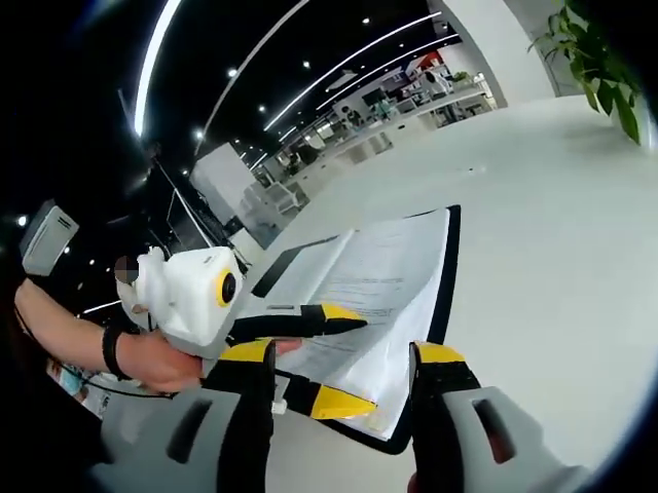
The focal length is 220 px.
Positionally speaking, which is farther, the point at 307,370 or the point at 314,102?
the point at 314,102

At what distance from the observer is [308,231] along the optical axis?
24.83 inches

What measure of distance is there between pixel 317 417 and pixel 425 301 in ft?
0.470

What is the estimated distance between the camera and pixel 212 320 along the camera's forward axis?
0.122 m

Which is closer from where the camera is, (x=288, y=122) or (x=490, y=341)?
(x=490, y=341)

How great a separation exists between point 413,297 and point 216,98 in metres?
4.074

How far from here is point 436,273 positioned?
0.711ft

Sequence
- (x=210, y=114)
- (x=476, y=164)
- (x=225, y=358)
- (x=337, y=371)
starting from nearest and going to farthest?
(x=225, y=358) → (x=337, y=371) → (x=476, y=164) → (x=210, y=114)

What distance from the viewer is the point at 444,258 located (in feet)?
0.757

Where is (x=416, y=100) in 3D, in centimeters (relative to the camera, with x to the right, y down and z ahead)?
(154.4, -293.3, 326.1)

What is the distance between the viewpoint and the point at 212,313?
0.401 ft

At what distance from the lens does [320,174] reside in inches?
105.80

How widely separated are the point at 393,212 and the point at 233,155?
5.059m

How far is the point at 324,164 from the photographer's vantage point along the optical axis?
2.628 meters

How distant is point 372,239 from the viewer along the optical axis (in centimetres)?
34.9

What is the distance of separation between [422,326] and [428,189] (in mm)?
308

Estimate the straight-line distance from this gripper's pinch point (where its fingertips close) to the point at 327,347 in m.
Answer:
0.106

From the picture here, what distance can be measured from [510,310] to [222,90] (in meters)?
4.020

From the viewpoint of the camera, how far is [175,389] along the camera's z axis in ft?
0.442

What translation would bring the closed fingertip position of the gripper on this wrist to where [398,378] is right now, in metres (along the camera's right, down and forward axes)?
(0.045, 0.040, 0.021)

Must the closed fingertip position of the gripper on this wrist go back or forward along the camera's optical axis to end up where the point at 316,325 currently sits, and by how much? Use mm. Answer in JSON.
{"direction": "forward", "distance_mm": 77}

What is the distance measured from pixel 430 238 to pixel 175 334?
0.293m

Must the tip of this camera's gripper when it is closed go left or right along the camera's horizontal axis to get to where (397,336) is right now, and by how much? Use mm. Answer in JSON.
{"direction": "right", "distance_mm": 50}

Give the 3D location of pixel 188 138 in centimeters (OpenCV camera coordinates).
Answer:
(-284.1, -216.7, 301.8)

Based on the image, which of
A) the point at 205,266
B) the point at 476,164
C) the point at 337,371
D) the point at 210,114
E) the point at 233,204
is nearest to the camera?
the point at 205,266

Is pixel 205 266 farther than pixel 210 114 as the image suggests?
No

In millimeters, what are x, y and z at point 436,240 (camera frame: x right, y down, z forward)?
(127, -13, 259)
